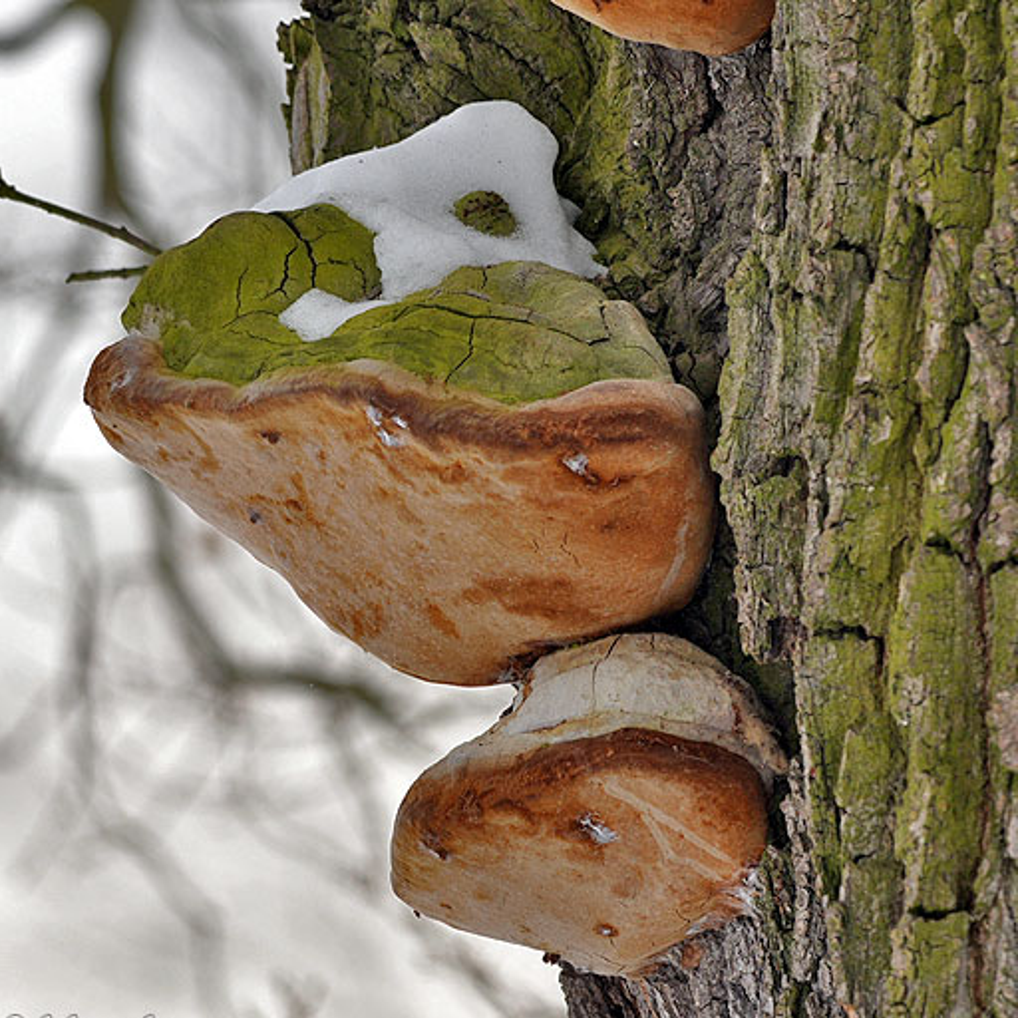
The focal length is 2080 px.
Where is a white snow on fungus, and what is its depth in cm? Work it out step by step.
Location: (428, 203)
Opposite edges: (281, 315), (551, 171)
Span in the image = sqrt((551 - 281)**2 + (315 - 171)**2) = 306 px
True span ~ 7.7 cm
Depth = focal length * true span / span in the image = 2080 * 7.7 / 306 = 52.3 cm
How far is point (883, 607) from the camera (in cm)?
42.6
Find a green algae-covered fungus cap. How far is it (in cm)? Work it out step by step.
Location: (414, 438)
Opposite edges: (128, 325), (706, 557)
Span in the image = sqrt((706 - 128)**2 + (557 - 325)**2) = 623 px
True span ~ 14.1 cm
Depth = focal length * true span / span in the image = 2080 * 14.1 / 623 = 47.1 cm
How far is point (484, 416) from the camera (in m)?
0.445
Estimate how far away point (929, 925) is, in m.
0.414
